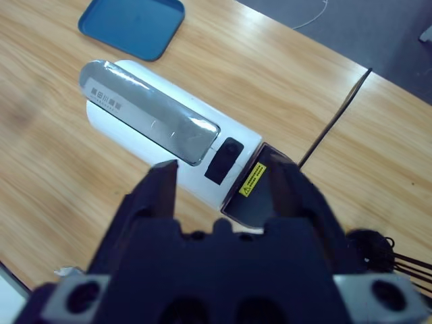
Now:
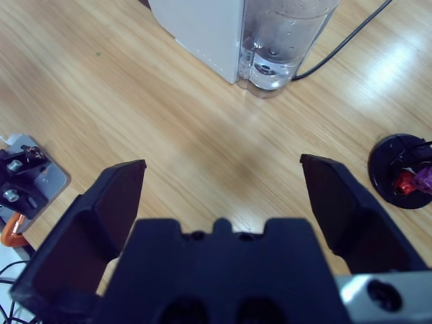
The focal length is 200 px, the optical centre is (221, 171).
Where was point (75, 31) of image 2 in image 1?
[93, 174]
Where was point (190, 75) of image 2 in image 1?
[190, 202]
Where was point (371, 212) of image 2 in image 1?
on the gripper
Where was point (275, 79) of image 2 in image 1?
hidden
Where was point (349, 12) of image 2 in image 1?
[308, 126]
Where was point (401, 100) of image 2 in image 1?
[357, 198]
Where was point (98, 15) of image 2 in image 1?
[110, 158]
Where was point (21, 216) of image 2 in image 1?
out of view
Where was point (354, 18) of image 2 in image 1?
[313, 131]
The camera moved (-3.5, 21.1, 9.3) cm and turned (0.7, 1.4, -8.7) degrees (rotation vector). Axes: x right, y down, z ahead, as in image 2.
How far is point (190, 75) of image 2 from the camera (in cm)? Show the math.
Same point in image 1: (190, 202)
Lens distortion: small
Corrected for the turn = (190, 202) rotated by (-0.7, -1.4, 8.7) degrees = (180, 199)
Shift in y = 199 − 75 = 124 px
Pixels from centre = 199 − 171 = 28 px
Depth = (focal length × move down − pixels from centre × move ahead) / shift = (200 × 21.1 − 28 × 9.3) / 124 = (4220 − 260.4) / 124 = 3959.6 / 124 = 31.9 cm
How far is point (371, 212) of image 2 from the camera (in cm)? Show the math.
Same point in image 1: it moves with the camera, so can't triangulate
Estimated depth ≈ 7.0 cm
